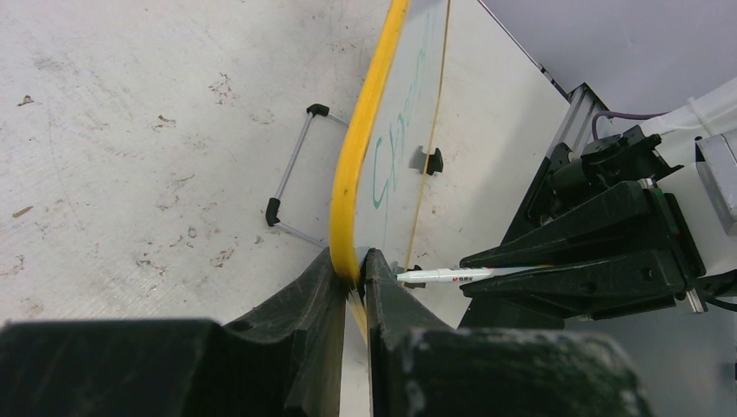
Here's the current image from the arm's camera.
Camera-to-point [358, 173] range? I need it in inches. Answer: 4.2
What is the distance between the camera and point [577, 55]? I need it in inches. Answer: 28.0
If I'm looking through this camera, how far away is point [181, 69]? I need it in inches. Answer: 14.2
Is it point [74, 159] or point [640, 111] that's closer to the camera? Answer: point [74, 159]
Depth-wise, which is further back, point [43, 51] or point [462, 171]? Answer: point [462, 171]
